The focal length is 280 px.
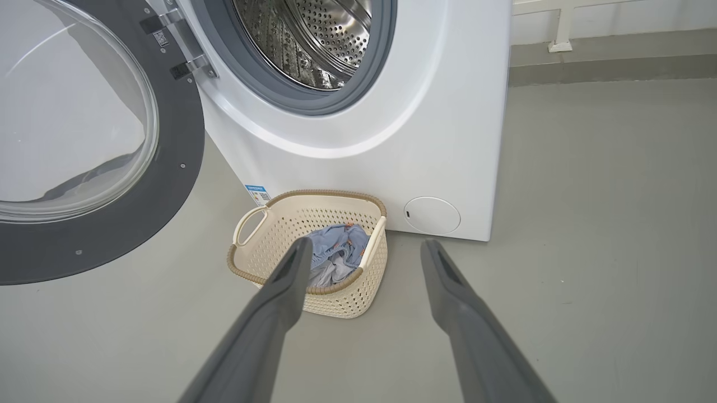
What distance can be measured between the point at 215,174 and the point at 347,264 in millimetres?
788

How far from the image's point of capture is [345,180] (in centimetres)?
54.3

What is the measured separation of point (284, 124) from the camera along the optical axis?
0.524 meters

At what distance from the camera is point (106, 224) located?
0.434 m

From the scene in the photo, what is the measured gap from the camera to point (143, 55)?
401mm

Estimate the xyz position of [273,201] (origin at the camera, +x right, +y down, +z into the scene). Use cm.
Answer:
(-17.9, 0.4, 60.5)

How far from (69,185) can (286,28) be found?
0.453 metres

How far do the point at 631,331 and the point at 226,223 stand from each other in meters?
0.885

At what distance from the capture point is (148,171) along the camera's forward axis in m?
0.452

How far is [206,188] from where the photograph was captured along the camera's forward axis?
3.229 feet

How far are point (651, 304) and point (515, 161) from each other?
38.8 cm

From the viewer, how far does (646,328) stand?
36.7 centimetres

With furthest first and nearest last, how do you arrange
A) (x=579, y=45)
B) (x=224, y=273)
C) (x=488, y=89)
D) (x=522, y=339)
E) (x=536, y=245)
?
1. (x=579, y=45)
2. (x=224, y=273)
3. (x=536, y=245)
4. (x=522, y=339)
5. (x=488, y=89)

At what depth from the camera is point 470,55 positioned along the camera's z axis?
0.313m

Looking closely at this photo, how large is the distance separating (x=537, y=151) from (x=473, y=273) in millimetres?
403

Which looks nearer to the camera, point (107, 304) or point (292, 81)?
point (292, 81)

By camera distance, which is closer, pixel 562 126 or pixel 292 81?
pixel 292 81

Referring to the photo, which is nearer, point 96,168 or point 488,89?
point 488,89

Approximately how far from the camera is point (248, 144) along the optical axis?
22.86 inches

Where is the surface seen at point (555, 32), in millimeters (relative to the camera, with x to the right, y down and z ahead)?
(658, -554, 892)

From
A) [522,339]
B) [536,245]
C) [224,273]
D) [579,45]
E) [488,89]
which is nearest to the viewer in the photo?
[488,89]

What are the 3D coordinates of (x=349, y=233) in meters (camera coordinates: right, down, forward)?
(-0.013, 0.067, 0.560)

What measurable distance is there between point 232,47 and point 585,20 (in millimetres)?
1127
